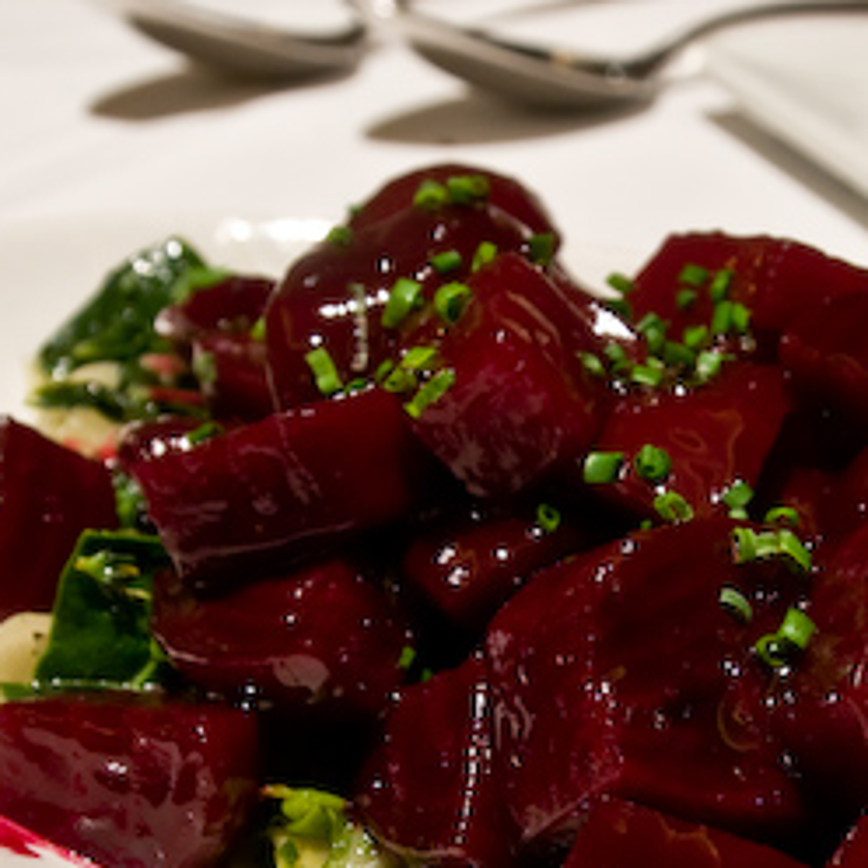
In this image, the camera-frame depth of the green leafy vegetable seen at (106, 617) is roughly 0.311 meters.
